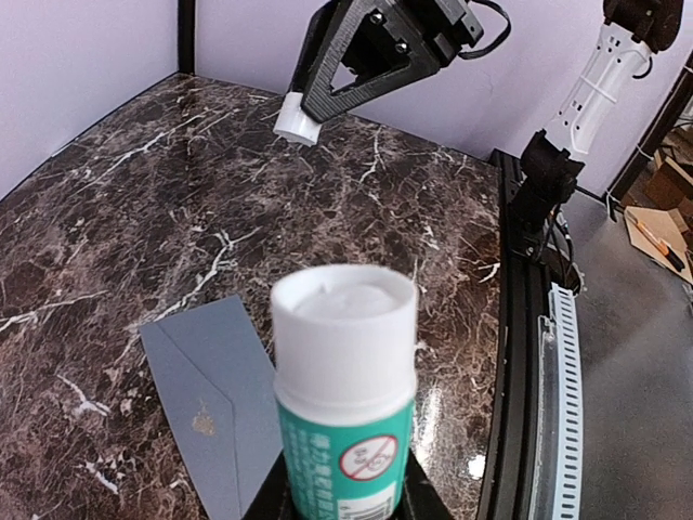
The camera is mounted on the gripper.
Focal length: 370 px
What distance is there between the teal glue stick near (344,368) and the envelope near (212,412)? Tell me briefly. Answer: The distance is about 0.292 metres.
What distance is there between the spot at pixel (629,262) and the spot at pixel (211,395)? Tell me briefly. Answer: The distance is about 0.717 metres.
What distance is there between the spot at pixel (628,359) and the spot at pixel (443,166)? Tell me briefly. Answer: The distance is about 0.435 metres.
What distance is there between the spot at pixel (201,290) and the spot at pixel (446,467)? Tell me briefly. Answer: The distance is about 0.299 metres.
The spot at pixel (100,304) or the envelope near (212,412): which one is farther away from the camera? Tell me briefly. Answer: The spot at pixel (100,304) is the more distant one.
ok so the spot at pixel (629,262) and the teal glue stick near (344,368), which one is further away from the camera in this shot
Tell me briefly. Answer: Farther: the spot at pixel (629,262)
